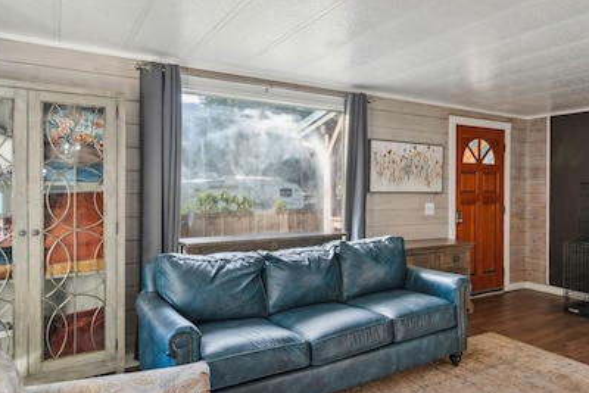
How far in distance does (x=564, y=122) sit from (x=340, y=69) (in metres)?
3.44

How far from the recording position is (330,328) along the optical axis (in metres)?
2.74

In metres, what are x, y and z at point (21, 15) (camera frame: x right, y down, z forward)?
(-1.57, -1.05, 2.75)

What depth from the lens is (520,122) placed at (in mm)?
5832

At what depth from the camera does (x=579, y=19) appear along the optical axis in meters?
2.42

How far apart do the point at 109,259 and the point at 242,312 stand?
950 millimetres

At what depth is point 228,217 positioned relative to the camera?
4022 millimetres

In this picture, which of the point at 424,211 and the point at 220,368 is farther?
the point at 424,211

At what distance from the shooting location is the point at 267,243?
3.80 m

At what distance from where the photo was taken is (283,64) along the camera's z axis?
11.9ft

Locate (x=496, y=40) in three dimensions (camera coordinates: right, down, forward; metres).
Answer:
(1.33, -1.02, 2.81)

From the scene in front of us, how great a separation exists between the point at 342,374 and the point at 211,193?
1931 mm

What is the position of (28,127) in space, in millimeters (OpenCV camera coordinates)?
(-1598, -421, 2866)

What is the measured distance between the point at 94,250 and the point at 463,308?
2.64 m

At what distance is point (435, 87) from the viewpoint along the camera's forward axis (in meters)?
4.27

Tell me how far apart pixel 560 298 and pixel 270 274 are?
4129 mm

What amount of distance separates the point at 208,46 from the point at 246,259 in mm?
1524

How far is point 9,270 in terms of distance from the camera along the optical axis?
287 cm

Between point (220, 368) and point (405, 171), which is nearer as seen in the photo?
point (220, 368)

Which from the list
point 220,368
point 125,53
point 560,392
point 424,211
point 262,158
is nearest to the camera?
point 220,368

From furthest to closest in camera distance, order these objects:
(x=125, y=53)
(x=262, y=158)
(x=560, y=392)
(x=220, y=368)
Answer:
(x=262, y=158), (x=125, y=53), (x=560, y=392), (x=220, y=368)

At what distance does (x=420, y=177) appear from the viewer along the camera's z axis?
491 centimetres

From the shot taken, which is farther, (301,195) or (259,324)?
(301,195)
